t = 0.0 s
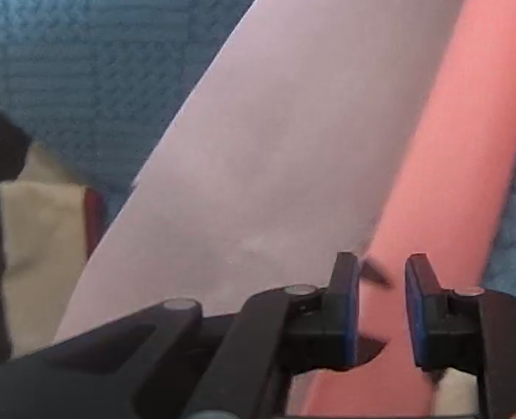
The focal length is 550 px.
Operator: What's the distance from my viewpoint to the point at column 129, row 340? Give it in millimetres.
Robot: Its depth is about 80 millimetres.
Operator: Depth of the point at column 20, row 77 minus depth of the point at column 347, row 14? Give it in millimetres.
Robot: About 100 millimetres further away.
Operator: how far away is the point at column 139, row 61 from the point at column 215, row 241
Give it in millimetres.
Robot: Looks like 148 millimetres.
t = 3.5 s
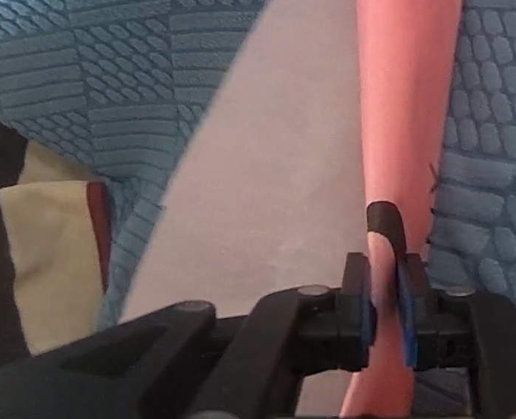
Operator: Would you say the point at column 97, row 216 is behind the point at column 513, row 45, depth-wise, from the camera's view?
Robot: yes
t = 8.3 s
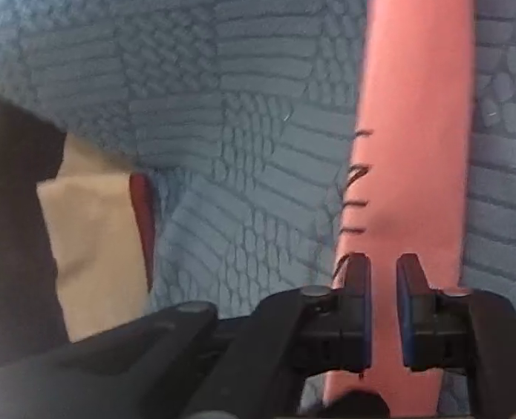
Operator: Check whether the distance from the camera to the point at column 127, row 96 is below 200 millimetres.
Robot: no
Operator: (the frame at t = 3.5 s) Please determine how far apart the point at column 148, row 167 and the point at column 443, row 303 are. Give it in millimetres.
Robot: About 267 millimetres apart.
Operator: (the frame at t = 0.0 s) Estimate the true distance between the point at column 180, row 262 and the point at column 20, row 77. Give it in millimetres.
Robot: About 195 millimetres.
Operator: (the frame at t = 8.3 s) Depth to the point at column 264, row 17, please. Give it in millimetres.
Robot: The depth is 257 millimetres.
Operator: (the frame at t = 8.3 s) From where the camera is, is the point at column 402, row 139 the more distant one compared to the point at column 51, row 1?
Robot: no
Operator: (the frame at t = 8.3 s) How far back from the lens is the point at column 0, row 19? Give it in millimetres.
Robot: Approximately 261 millimetres.
